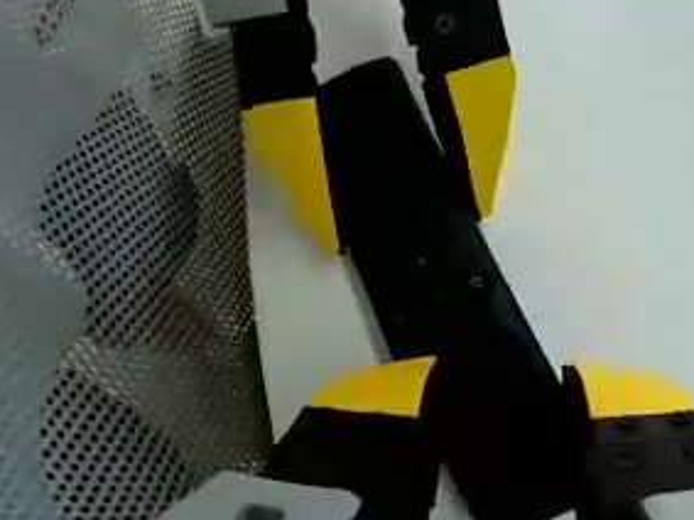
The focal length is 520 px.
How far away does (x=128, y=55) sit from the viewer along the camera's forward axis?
0.18 metres

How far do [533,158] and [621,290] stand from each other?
0.05m

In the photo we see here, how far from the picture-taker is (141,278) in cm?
17.2

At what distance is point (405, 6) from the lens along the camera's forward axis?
0.14 meters

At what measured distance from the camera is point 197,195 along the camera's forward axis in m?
0.19

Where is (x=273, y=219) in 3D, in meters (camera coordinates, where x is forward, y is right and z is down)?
(0.176, -0.025, -0.013)

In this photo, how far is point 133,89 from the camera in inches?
7.22

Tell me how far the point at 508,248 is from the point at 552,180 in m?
0.03

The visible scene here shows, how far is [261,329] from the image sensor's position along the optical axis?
0.17 metres

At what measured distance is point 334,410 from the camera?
0.10 metres

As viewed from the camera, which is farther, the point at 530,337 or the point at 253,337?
the point at 253,337

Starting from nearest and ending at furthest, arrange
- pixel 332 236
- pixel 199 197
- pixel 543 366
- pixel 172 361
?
pixel 543 366
pixel 332 236
pixel 172 361
pixel 199 197

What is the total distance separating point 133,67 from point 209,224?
0.07 metres

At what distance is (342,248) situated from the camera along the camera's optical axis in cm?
15.3

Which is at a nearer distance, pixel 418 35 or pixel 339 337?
pixel 418 35

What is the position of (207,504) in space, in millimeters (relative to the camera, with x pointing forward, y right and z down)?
(68, -22, 36)

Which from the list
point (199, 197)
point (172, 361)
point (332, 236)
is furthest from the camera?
point (199, 197)

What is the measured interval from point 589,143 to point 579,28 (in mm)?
55

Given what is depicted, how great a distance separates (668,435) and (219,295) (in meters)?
0.14

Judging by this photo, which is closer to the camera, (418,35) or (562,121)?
(418,35)

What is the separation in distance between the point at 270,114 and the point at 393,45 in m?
0.08

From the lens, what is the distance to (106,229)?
167 millimetres

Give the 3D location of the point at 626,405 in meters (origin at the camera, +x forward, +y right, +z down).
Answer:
(0.083, 0.048, 0.030)
